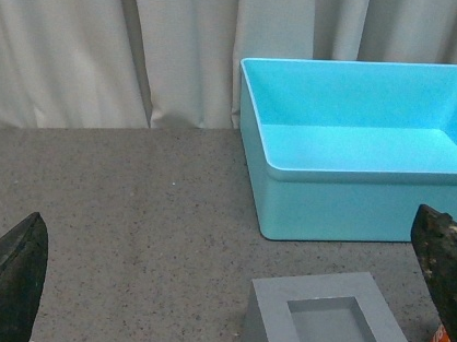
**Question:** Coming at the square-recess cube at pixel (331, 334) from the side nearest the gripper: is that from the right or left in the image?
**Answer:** left

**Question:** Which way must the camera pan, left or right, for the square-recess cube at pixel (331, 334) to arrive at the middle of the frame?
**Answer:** right

